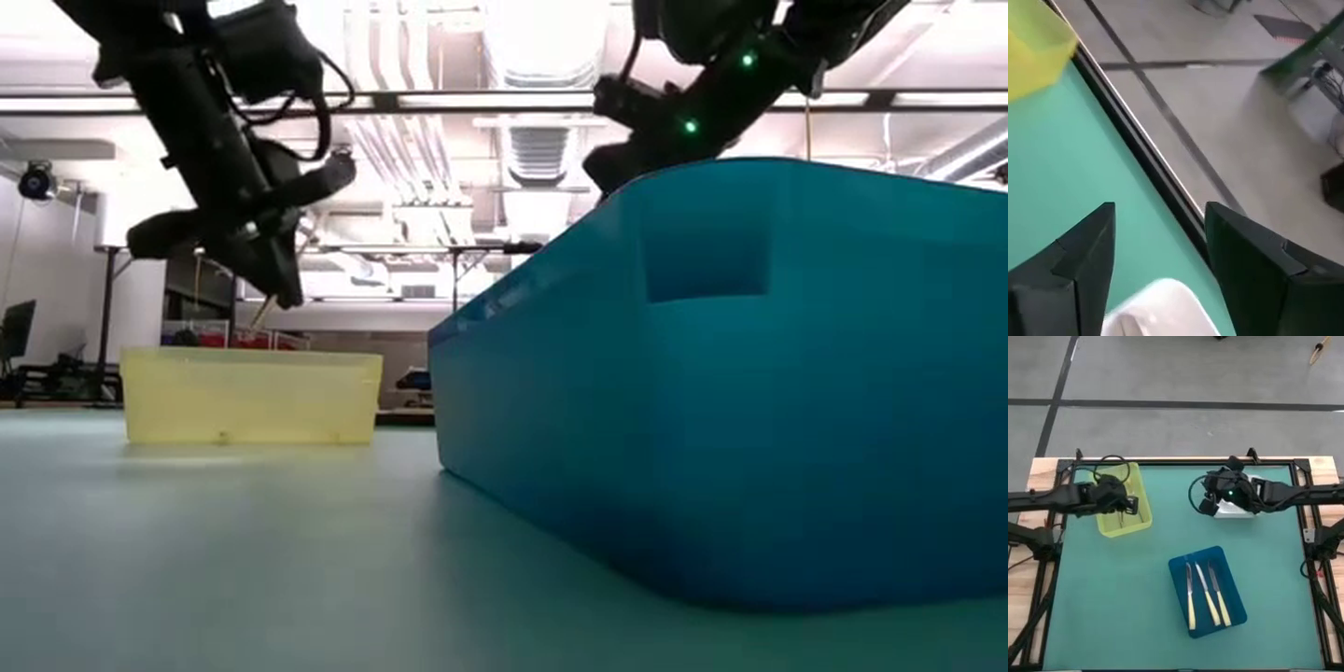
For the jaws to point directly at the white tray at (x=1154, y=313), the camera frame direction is down.
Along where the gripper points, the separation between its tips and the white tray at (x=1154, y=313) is 6 centimetres.
